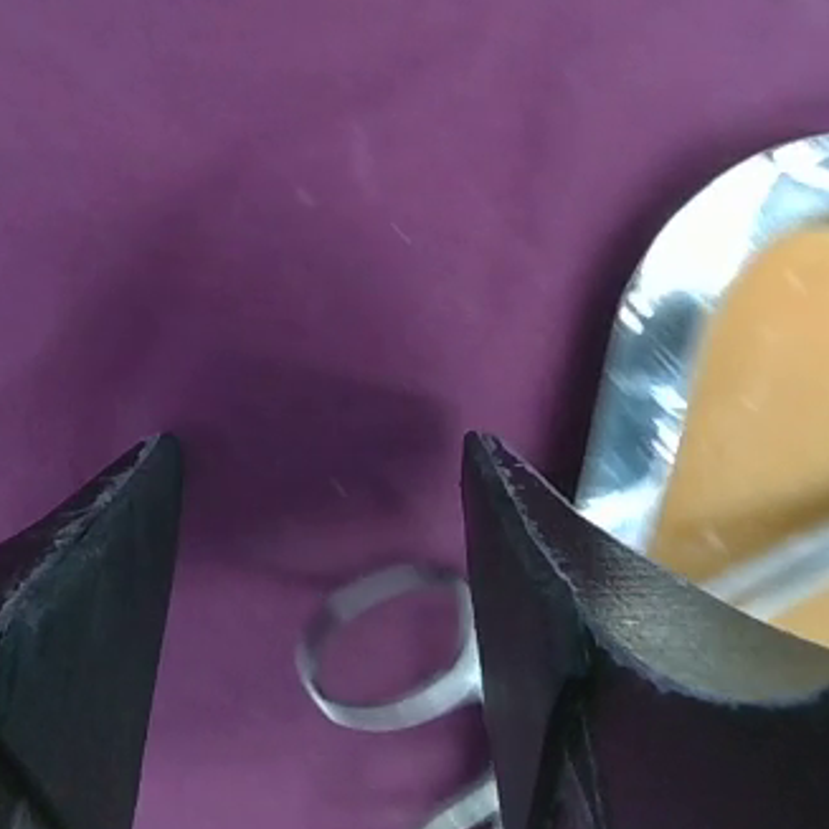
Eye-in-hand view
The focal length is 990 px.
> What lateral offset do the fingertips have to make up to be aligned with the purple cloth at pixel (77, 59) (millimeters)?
Best guess: 33 mm to the left.
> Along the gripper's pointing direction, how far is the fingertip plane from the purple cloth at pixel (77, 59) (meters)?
Something like 0.032 m.
